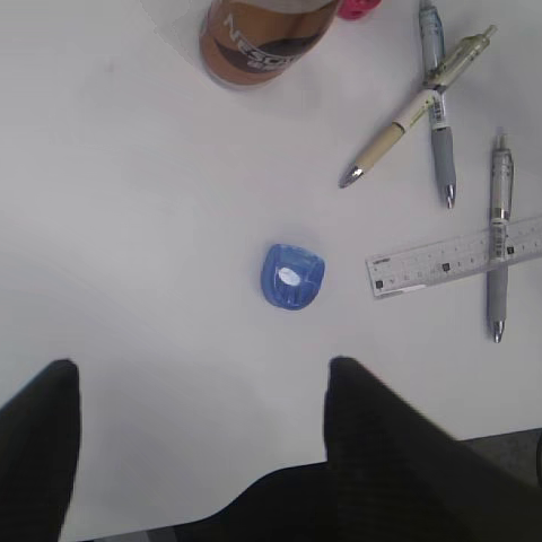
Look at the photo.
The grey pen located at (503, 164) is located 36.9 cm from the end effector's fingertips.
